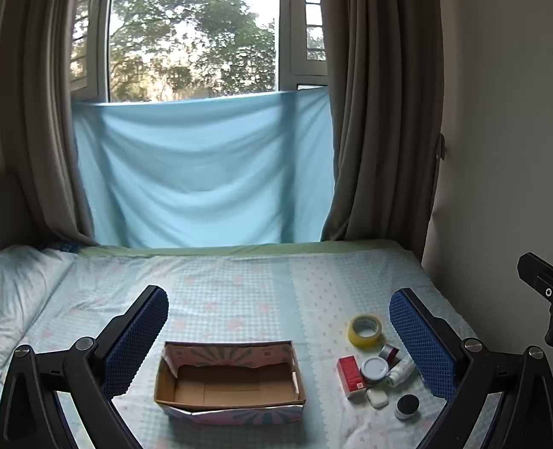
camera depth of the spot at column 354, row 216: 107.3 cm
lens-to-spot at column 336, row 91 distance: 90.4 cm
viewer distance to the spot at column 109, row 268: 91.7 cm
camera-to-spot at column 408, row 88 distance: 84.8 cm
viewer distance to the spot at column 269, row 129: 109.9 cm
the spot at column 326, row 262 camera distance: 98.8 cm
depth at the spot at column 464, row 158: 79.7 cm
